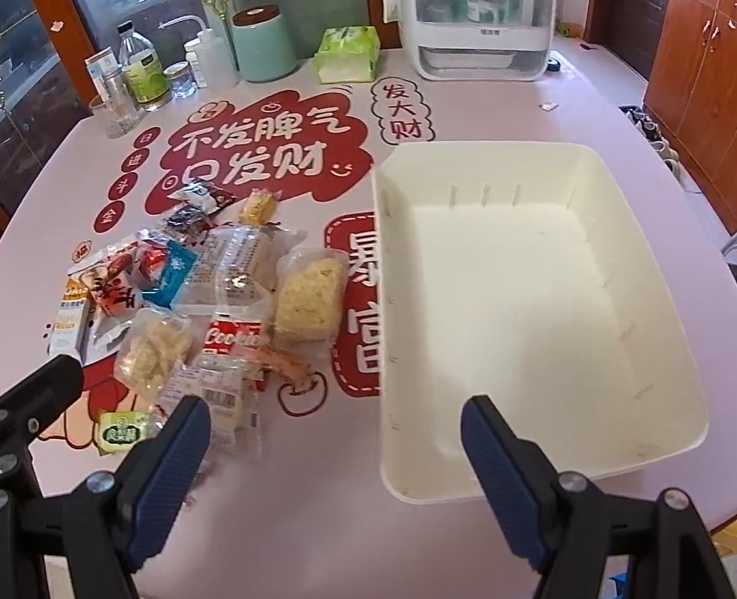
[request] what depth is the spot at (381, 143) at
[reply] Approx. 0.510m.
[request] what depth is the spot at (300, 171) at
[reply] Approx. 0.491m.
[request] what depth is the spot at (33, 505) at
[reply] Approx. 0.060m.
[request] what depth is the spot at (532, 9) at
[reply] Approx. 0.477m.
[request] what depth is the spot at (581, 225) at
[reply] Approx. 0.402m.
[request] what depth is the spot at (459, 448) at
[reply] Approx. 0.296m.
